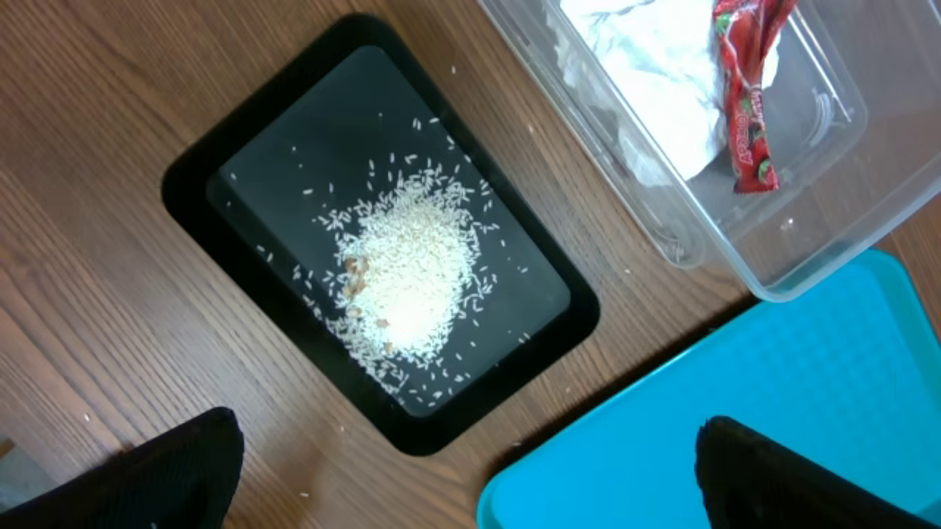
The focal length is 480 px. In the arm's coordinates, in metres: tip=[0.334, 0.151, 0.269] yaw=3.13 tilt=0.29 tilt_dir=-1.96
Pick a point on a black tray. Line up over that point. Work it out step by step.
Black tray: pixel (321, 125)
Going straight down, the gripper lands at: (433, 241)
Gap right in the image ≈ -0.080 m
Gap up in the image ≈ 0.085 m
Image right, in the arm's axes = (cos(yaw), sin(yaw)) = (cos(3.13), sin(3.13)) = (-1.000, 0.012)
Image up, in the arm's axes = (-sin(yaw), cos(yaw)) = (-0.012, -1.000)
Move = gap right × image right + gap up × image up = -0.080 × (-1.000, 0.012) + 0.085 × (-0.012, -1.000) = (0.079, -0.086) m
New position = tip + move = (0.334, 0.151) + (0.079, -0.086) = (0.413, 0.065) m
Distance to move = √(0.079² + (-0.086)²) = 0.117 m
Lined up before moving (within 0.02 m)? 0.117 ≥ 0.02, so no
